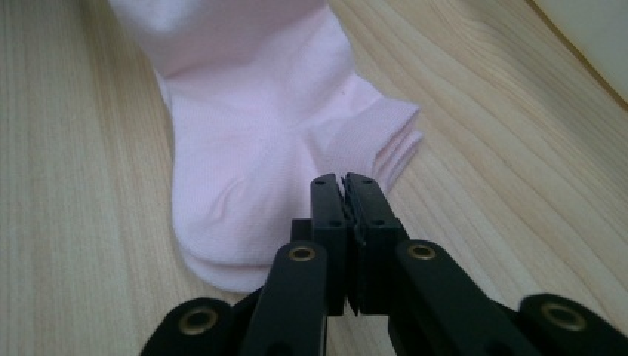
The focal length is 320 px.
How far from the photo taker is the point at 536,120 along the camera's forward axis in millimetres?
149

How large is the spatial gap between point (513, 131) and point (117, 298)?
17.0 cm

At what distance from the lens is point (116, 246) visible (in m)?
0.109

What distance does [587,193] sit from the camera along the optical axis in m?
0.133

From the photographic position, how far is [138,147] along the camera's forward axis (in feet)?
0.419

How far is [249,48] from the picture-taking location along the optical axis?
0.121 metres

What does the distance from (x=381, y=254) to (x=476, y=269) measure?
0.065 m

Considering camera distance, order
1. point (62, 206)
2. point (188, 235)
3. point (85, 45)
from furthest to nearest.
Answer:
1. point (85, 45)
2. point (62, 206)
3. point (188, 235)

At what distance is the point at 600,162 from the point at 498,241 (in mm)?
68

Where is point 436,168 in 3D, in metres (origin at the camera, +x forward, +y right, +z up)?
(0.133, 0.051, 0.004)

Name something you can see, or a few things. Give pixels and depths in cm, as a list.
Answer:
- cuff (385, 137): 11.5 cm

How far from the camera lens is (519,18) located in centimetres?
18.4

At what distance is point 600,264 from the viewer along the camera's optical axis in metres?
0.119

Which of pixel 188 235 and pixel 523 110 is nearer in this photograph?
pixel 188 235

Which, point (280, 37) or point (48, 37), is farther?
point (48, 37)

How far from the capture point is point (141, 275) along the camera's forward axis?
0.106 metres

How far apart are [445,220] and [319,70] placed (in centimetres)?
7.5

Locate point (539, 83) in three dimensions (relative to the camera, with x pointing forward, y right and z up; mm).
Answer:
(161, 114, 47)
